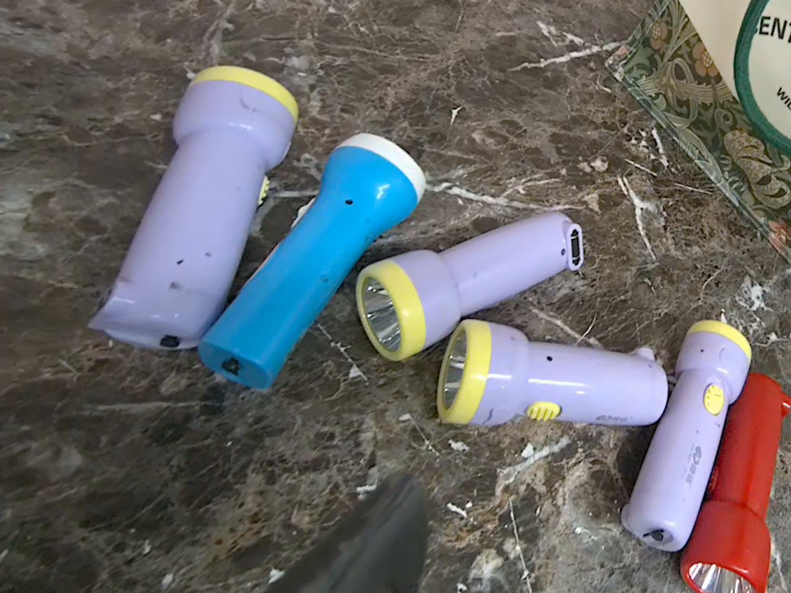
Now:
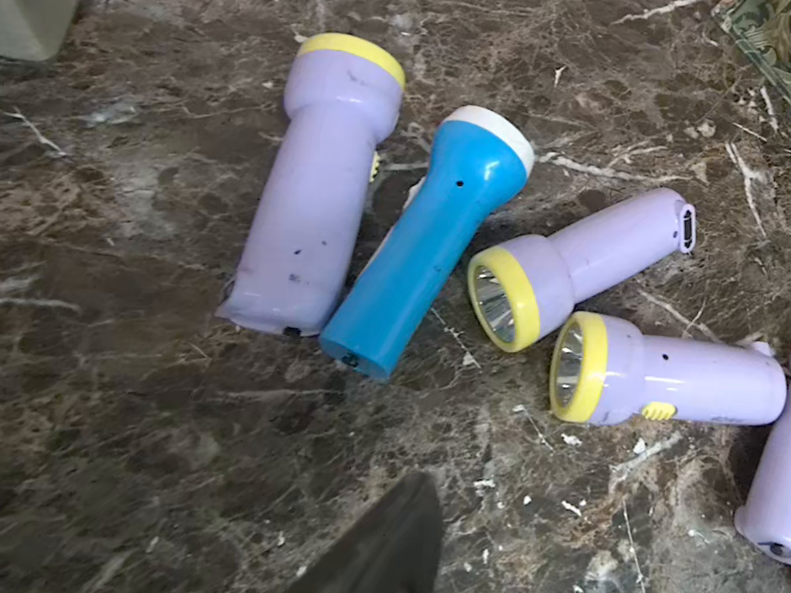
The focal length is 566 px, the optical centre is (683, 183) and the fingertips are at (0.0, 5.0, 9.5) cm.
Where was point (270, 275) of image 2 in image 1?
[149, 283]
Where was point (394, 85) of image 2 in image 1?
[287, 114]
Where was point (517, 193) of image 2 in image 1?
[408, 215]
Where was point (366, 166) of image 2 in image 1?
[255, 188]
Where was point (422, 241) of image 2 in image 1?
[310, 254]
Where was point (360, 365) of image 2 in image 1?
[240, 371]
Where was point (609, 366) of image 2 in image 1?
[492, 368]
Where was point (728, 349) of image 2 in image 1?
[612, 353]
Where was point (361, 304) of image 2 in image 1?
[244, 311]
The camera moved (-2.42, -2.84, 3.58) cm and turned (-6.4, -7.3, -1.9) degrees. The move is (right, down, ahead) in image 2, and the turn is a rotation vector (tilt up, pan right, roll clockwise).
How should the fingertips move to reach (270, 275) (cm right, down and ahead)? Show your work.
Match in image 1: (149, 283)
Lens distortion: small
With the camera's turn undone = (149, 283) rotated by (6.4, 7.3, 1.9) degrees = (274, 197)
Shift in y = 197 − 275 = -78 px
Pixels from centre = 197 − 183 = 14 px
Depth = (focal length × move down − pixels from centre × move ahead) / shift = (566 × (-2.84) − 14 × 3.58) / (-78) = (-1607.44 − 50.12) / (-78) = -1657.56 / (-78) = 21.3 cm
Right of the camera ≈ -15.6 cm
Down from the camera ≈ 3.2 cm
Offset = (right, down, depth) − fingertips = (-15.6, 3.2, 21.3) − (0.0, 5.0, 9.5) = (-15.6, -1.8, 11.8) cm
Between the fingers? no
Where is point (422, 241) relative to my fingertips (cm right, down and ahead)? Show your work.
Match in image 1: (310, 254)
Lens distortion: small
With the camera's turn undone = (310, 254) rotated by (6.4, 7.3, 1.9) degrees = (407, 177)
Shift in y = 177 − 241 = -64 px
Pixels from centre = 177 − 183 = -6 px
Depth = (focal length × move down − pixels from centre × move ahead) / shift = (566 × (-2.84) − (-6) × 3.58) / (-64) = (-1607.44 − (-21.48)) / (-64) = -1585.96 / (-64) = 24.8 cm
Right of the camera = (x − centre x) × depth / focal length = (422 − 683) × 24.8 / 566 = -11.4 cm
Down from the camera = (y − centre y) × depth / focal length = (241 − 183) × 24.8 / 566 = 2.5 cm
Offset = (right, down, depth) − fingertips = (-11.4, 2.5, 24.8) − (0.0, 5.0, 9.5) = (-11.4, -2.5, 15.3) cm
Between the fingers? no
